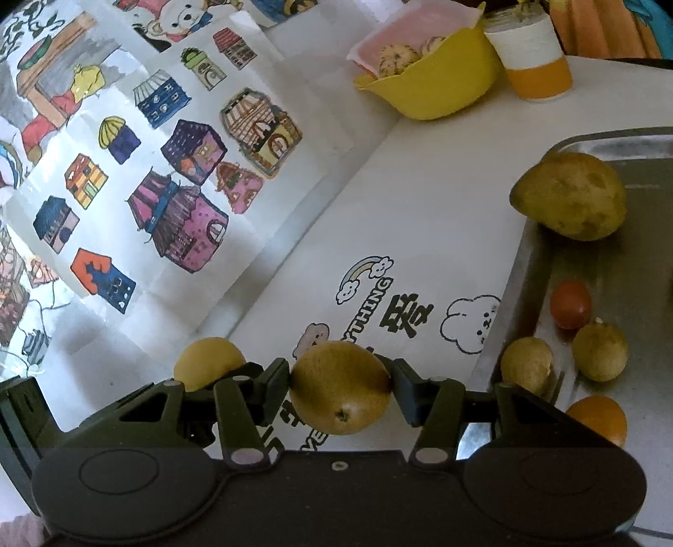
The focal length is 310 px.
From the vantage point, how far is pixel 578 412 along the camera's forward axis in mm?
90

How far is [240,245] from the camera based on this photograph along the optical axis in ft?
1.07

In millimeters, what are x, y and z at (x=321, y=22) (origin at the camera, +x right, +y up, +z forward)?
(-27, 390, 333)

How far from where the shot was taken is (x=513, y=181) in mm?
217

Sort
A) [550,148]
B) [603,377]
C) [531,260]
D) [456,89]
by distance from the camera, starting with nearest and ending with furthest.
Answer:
[603,377] → [531,260] → [550,148] → [456,89]

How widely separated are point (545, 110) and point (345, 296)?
0.29m

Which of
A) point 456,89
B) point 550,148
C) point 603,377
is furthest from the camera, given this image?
point 456,89

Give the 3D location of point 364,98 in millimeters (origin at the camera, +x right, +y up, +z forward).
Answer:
(36, 281, 400)

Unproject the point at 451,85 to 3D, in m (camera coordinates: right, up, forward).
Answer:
(0.126, 0.231, 0.283)

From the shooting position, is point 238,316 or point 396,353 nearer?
point 396,353

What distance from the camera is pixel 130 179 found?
0.798ft

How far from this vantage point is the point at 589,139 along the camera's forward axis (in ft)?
0.54

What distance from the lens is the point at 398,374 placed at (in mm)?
121

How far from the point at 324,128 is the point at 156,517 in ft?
1.37

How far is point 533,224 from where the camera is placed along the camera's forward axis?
6.64 inches

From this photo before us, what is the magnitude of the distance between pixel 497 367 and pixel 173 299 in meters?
0.30

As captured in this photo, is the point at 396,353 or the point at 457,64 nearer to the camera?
the point at 396,353

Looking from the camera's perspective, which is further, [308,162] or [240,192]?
[308,162]

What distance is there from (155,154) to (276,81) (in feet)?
0.57

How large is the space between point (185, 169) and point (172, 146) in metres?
0.03

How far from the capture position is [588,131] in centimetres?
18.6

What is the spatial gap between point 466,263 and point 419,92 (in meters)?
0.23

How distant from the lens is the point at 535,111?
24.6 centimetres
